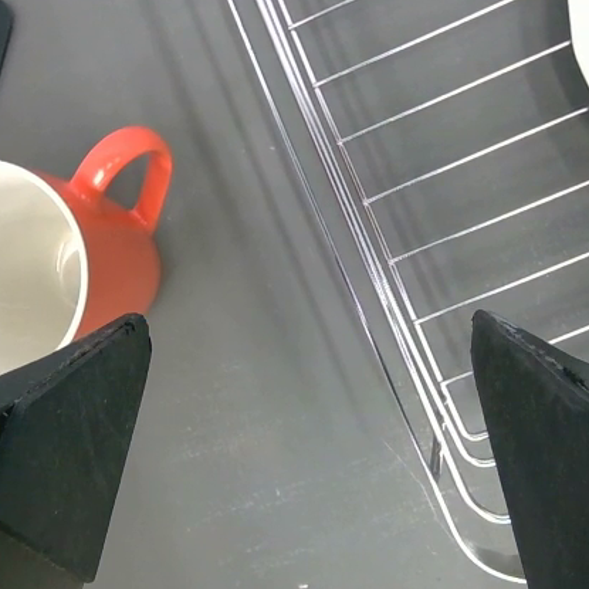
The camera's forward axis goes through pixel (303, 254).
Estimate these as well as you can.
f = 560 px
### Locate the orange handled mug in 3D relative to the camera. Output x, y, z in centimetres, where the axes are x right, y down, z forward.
(-13.9, 0.3, 25.6)

